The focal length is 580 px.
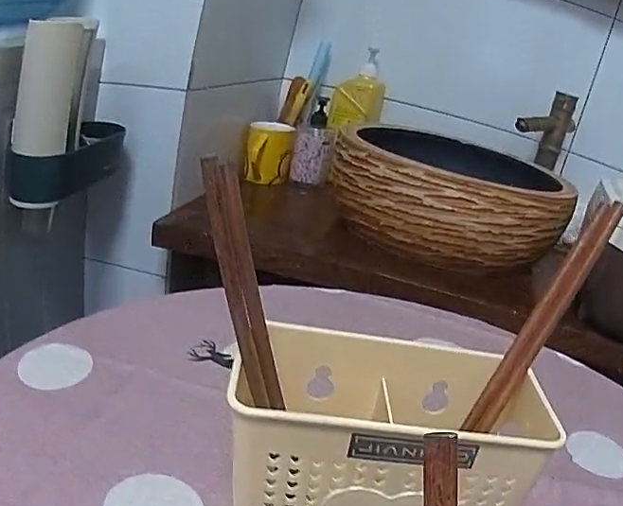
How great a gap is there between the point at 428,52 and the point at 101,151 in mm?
641

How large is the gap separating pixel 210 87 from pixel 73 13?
0.269 metres

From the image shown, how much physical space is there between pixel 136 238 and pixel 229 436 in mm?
568

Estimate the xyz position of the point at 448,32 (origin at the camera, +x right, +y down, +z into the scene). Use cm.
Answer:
(23.7, -44.0, 105.8)

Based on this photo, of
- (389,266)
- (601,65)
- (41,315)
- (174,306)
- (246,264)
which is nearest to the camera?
(246,264)

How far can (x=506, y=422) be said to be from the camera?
10.58 inches

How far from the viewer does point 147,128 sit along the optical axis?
0.851 metres

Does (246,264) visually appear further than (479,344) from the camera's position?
No

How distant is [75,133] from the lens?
68.3 centimetres

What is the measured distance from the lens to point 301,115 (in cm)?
112.3

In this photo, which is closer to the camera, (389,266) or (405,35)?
(389,266)

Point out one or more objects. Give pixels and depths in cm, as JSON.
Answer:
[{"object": "basin-style sink", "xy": [453, 193], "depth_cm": 72.5}]

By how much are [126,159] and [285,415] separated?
755mm

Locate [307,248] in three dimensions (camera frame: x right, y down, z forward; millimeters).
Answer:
(-6, -7, 797)

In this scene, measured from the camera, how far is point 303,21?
44.35 inches

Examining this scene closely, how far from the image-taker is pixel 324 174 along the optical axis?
3.510ft

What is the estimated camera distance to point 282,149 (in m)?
1.054

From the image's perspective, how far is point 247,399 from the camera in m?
0.239
